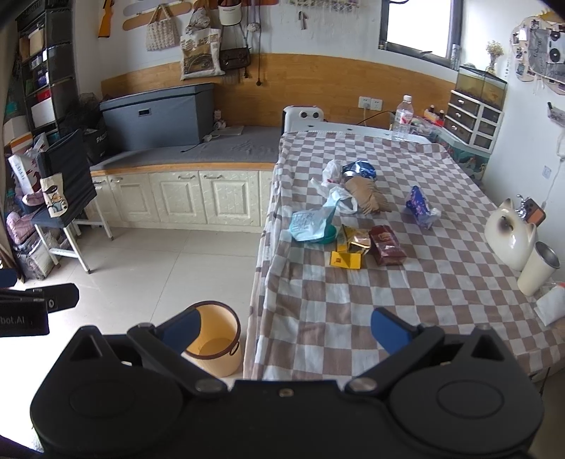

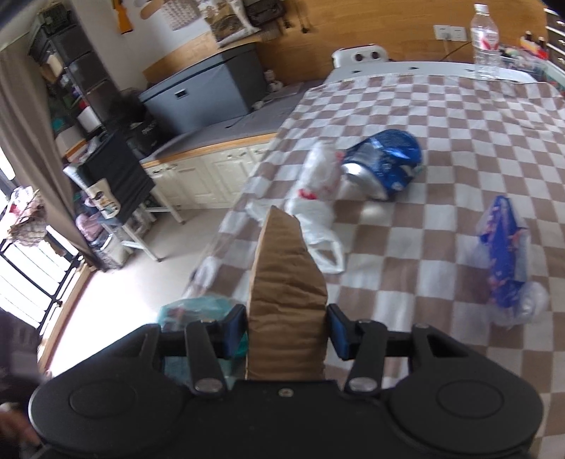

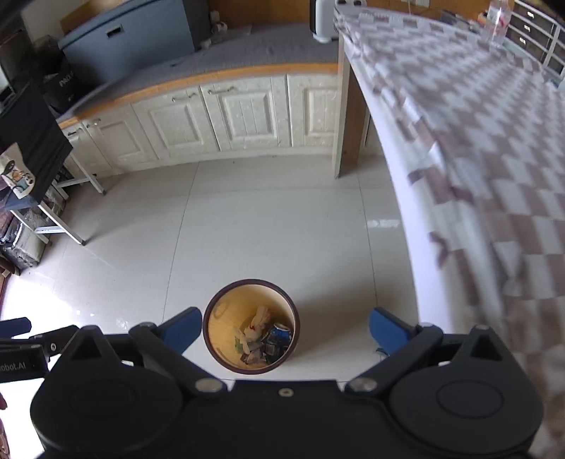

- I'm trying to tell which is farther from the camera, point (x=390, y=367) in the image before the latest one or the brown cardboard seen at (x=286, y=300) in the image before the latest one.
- point (x=390, y=367) in the image before the latest one
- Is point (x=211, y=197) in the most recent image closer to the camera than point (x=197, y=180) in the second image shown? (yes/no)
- yes
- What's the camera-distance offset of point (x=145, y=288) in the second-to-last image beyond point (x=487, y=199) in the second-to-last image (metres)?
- 1.222 m
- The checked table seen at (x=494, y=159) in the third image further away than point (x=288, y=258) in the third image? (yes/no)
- no
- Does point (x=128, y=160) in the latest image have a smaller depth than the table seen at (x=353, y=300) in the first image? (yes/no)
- no
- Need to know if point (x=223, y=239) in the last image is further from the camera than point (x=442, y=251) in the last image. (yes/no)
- yes
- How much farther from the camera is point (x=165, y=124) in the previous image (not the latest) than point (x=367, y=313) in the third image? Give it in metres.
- 0.595 m
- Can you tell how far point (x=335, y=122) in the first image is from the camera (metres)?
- 1.648 m
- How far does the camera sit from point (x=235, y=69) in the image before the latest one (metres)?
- 1.081 m
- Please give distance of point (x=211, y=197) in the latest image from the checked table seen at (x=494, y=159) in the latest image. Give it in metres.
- 1.076 m
